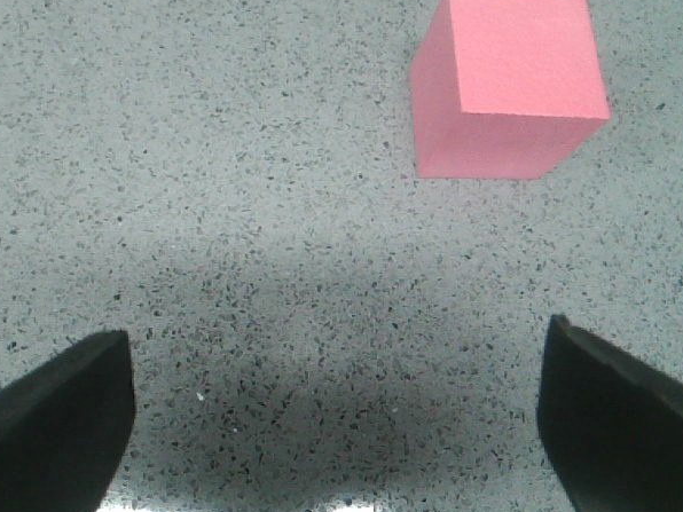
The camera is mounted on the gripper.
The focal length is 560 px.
Question: the spot at pixel (477, 346) vs the spot at pixel (680, 49), which is further away
Answer: The spot at pixel (680, 49) is further away.

Question: what's the real distance the spot at pixel (246, 425) to the spot at pixel (502, 6)
Report lengths in cm. A rough figure will do.
Answer: The distance is about 19 centimeters.

Question: How far away does the spot at pixel (532, 115) sit from the point where this was shot (cm)? A rough figure will do.
Answer: Its depth is about 21 centimeters.

Question: Compute the depth of the spot at pixel (80, 187) in camera coordinates. Report lengths in cm. A rough figure will do.
Answer: Somewhere near 24 centimeters.

Question: please estimate depth for the spot at pixel (502, 6)
Report lengths in cm. A rough figure will do.
Answer: It's 22 centimeters away.

Question: Please report the distance between the lens and the spot at pixel (246, 425). Report lengths in cm. A rough figure will do.
Answer: Its depth is about 22 centimeters.

Question: Estimate the camera's range to the spot at pixel (171, 190). Report lengths in cm. A rough figure will do.
Answer: Somewhere near 24 centimeters.

